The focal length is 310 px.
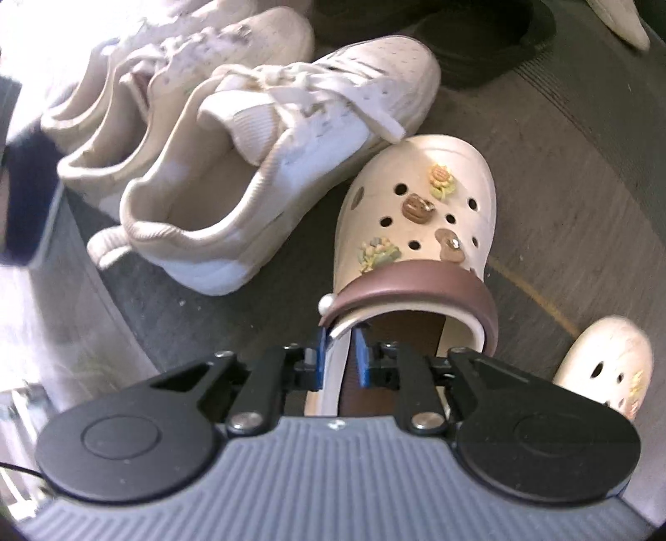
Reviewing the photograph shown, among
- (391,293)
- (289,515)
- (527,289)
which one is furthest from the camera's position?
(527,289)

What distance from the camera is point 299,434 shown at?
55 mm

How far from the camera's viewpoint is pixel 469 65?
269 millimetres

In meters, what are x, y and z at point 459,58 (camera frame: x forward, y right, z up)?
(0.265, 0.129, 0.219)

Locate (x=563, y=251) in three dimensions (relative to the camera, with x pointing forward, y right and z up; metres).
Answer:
(0.241, 0.214, 0.010)

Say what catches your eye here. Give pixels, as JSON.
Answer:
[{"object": "white sneaker", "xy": [271, 167]}, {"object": "cream clog", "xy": [421, 208]}]

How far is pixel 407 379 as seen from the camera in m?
0.075

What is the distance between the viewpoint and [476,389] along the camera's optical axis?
0.215ft

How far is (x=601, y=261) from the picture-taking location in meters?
0.237

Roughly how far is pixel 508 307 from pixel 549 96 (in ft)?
0.841

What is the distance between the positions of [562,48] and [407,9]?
0.243 m

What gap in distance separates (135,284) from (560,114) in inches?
19.66

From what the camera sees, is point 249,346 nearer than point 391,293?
No

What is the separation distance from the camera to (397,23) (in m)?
0.277

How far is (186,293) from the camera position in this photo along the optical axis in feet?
0.843

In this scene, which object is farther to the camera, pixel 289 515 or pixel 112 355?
pixel 112 355

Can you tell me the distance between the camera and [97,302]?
0.264 metres
